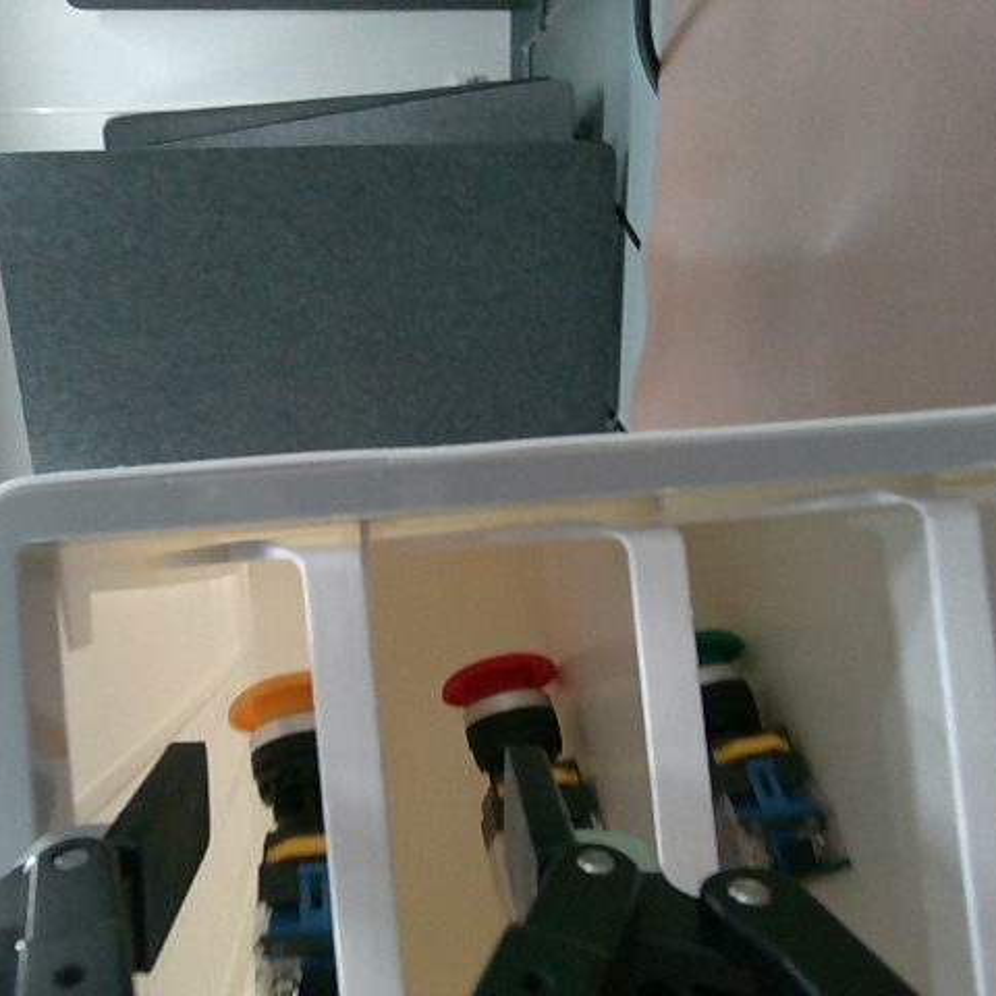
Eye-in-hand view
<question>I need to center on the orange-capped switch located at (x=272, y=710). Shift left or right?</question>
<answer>left</answer>
